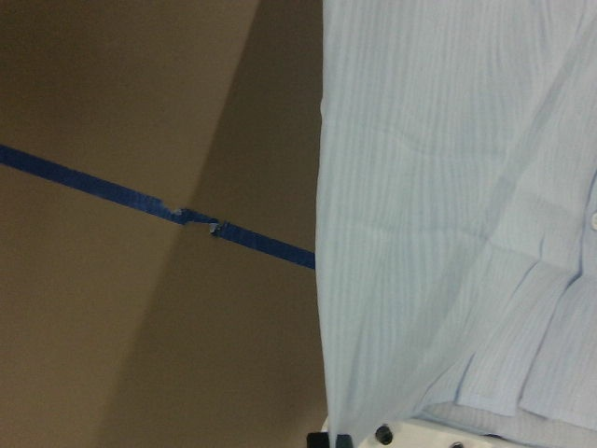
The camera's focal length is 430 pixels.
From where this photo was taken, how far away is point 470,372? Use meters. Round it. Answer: The camera is 0.29 meters from point 470,372.
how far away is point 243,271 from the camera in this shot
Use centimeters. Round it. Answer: About 26 centimeters.
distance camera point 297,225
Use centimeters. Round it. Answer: It's 27 centimeters away.
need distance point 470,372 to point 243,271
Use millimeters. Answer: Looks like 167 millimeters.
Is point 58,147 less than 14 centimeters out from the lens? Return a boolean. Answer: false
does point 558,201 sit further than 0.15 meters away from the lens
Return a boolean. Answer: true
